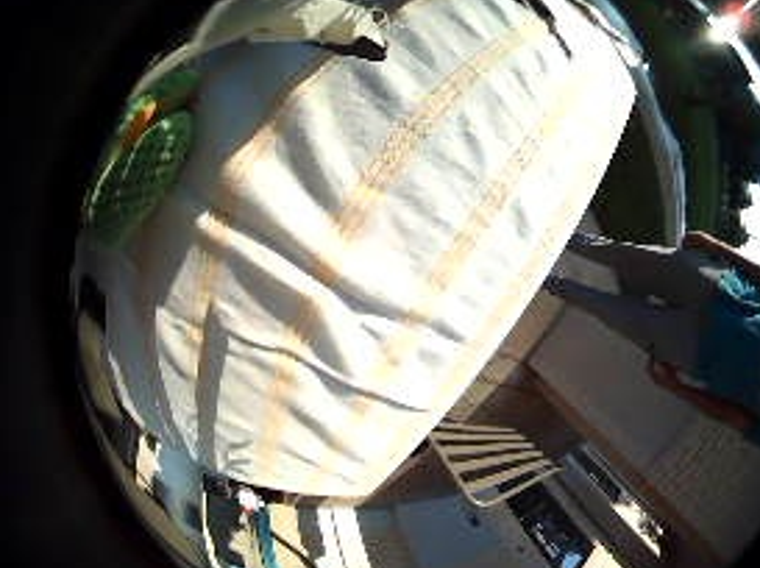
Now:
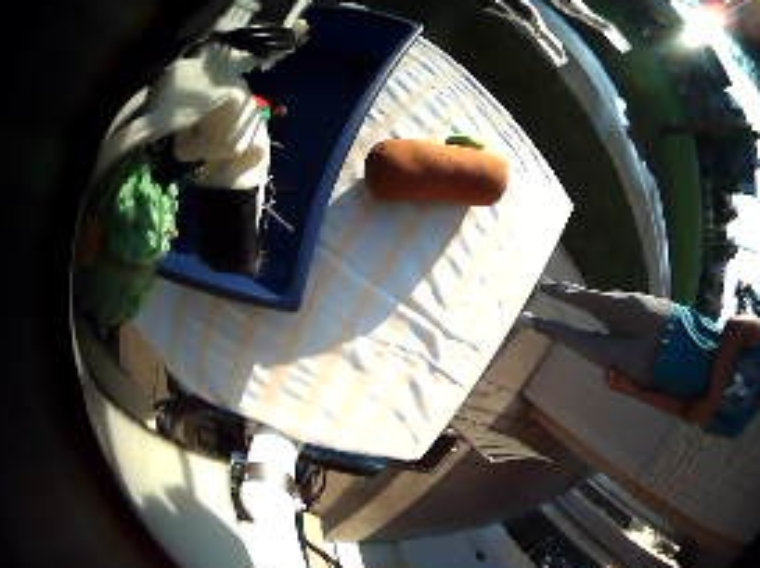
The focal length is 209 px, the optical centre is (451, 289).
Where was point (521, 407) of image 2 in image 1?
[525, 377]
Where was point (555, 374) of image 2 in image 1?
[564, 343]
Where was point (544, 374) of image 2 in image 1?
[551, 342]
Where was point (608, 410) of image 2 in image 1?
[621, 391]
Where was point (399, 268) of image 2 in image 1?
[210, 114]
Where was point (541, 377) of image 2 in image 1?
[548, 345]
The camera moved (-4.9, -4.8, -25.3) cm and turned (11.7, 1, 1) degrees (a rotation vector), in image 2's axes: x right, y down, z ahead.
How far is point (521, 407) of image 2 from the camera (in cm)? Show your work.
Match in image 1: (525, 377)
Lens distortion: too large to triangulate
Depth: about 172.1 cm
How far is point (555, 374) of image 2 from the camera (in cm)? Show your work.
Match in image 1: (564, 343)
Lens distortion: too large to triangulate
Depth: about 156.2 cm
